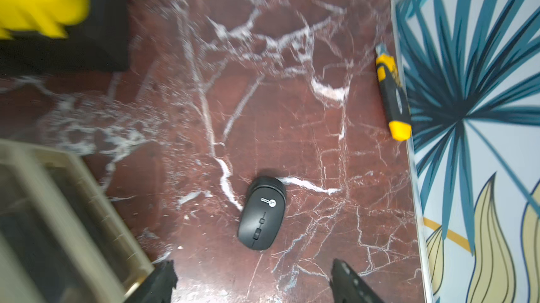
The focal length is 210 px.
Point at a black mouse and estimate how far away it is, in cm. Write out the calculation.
Location: (261, 215)
Edges: (243, 208), (282, 218)
Apparent size = √((282 - 243)² + (218 - 208)²) = 40 px
Physical size ≈ 5.6 cm
Depth = focal length × physical size / apparent size = 210 × 5.6 / 40 = 29.4 cm
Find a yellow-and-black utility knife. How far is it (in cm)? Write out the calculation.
Location: (392, 90)
Edges: (381, 43), (404, 140)
Apparent size = √((404 - 381)² + (140 - 43)²) = 100 px
Physical size ≈ 16.4 cm
Depth = focal length × physical size / apparent size = 210 × 16.4 / 100 = 34.4 cm
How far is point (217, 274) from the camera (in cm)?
30.8
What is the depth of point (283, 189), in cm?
31.0
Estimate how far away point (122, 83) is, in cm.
32.1
